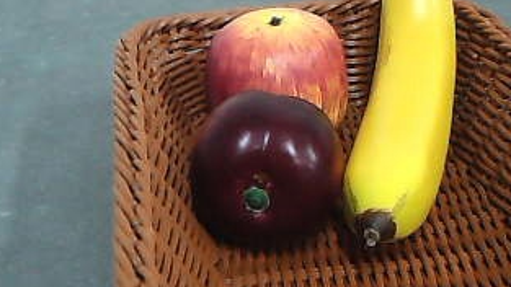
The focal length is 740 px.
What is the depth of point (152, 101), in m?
0.347
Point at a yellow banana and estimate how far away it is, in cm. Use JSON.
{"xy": [395, 165], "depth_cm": 29.7}
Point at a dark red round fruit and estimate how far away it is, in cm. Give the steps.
Location: (268, 160)
Opposite edges: (254, 244), (279, 95)
Size in the image = √((279 − 254)² + (244 − 95)²) = 151 px
True size ≈ 6.3 cm
Depth = focal length × true size / size in the image = 740 × 6.3 / 151 = 30.9 cm
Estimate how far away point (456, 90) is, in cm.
38.3
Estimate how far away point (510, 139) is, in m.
0.336
